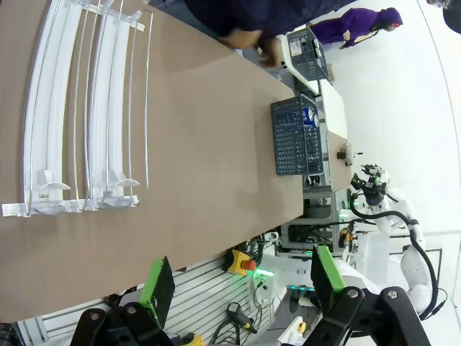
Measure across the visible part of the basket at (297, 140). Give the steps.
Real size ≈ 27.8 cm
Opposite edges: (293, 97), (300, 173)
Apparent size = √((300 - 293)² + (173 - 97)²) = 76 px
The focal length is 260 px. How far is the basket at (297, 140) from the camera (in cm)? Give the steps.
Distance = focal length × real size / apparent size = 260 × 27.8 / 76 = 95.1 cm
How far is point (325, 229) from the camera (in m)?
2.864
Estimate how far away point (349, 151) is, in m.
2.834
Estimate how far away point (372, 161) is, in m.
3.892
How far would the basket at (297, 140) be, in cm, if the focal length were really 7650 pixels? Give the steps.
Distance = focal length × real size / apparent size = 7650 × 27.8 / 76 = 2798.3 cm
